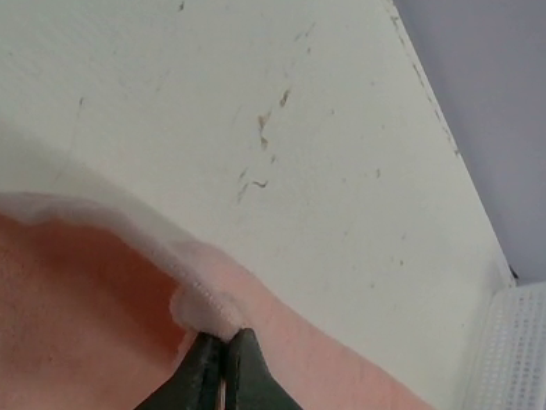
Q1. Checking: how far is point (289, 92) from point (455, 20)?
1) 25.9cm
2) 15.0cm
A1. 1

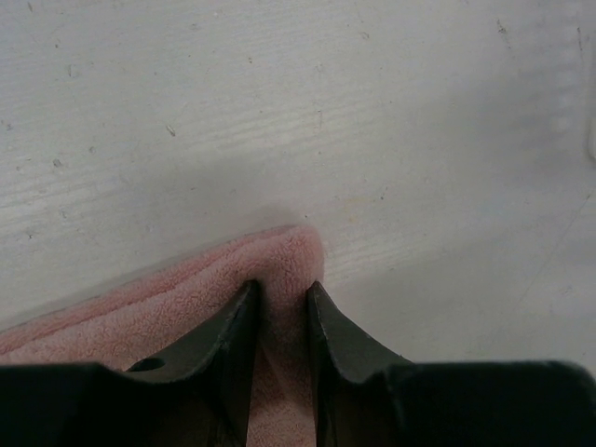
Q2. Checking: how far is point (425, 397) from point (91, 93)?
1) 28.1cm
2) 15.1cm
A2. 2

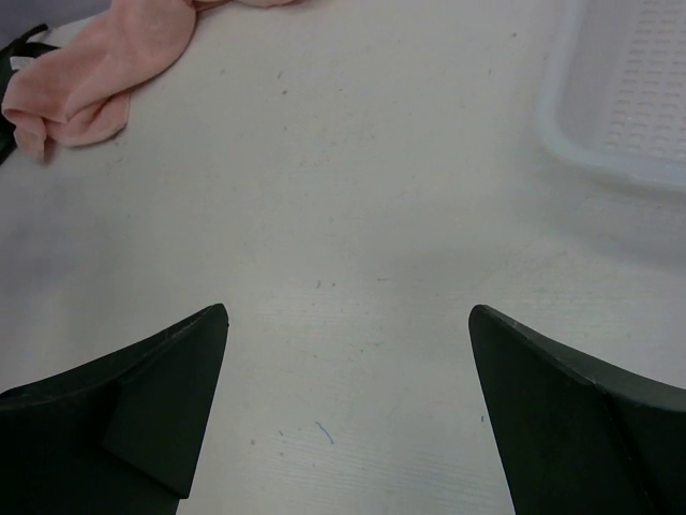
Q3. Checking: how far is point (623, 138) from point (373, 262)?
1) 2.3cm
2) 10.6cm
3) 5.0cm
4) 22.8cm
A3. 4

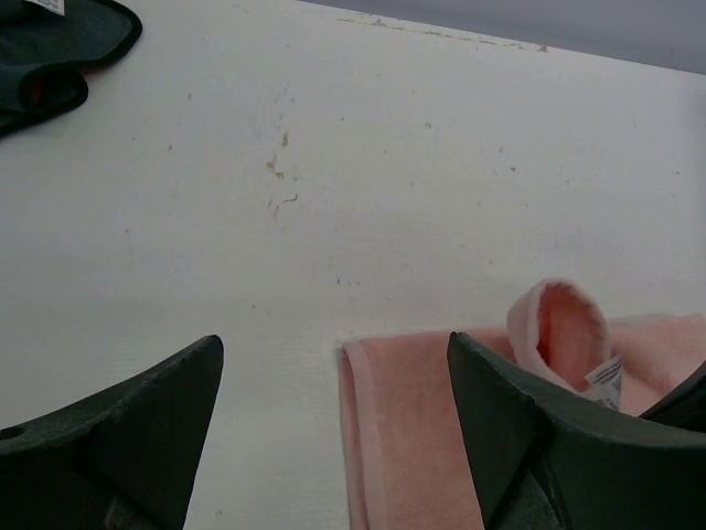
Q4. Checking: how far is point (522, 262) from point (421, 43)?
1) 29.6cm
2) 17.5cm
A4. 1

